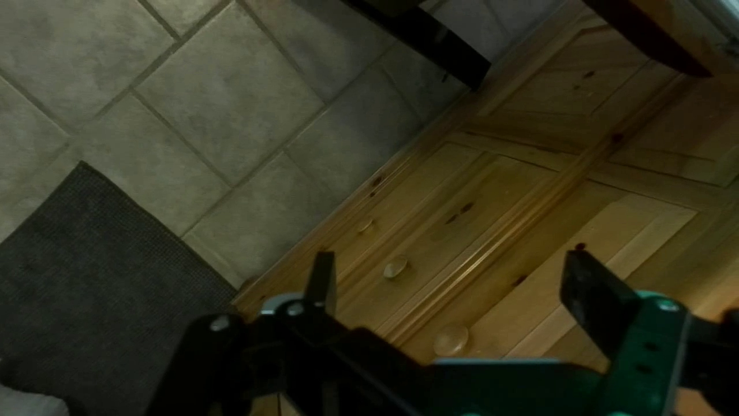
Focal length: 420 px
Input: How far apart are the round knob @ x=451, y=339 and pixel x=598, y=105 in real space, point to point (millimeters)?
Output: 443 millimeters
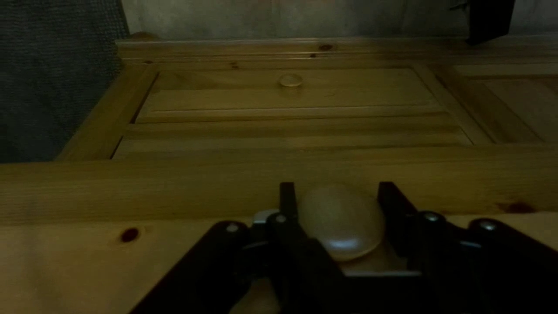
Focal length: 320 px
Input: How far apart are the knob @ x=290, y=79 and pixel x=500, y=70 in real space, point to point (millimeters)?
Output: 441 millimeters
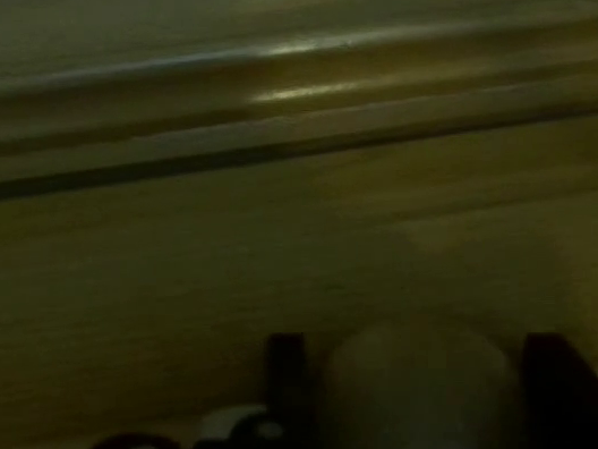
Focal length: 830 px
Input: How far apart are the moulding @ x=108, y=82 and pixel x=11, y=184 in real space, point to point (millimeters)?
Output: 33 millimeters
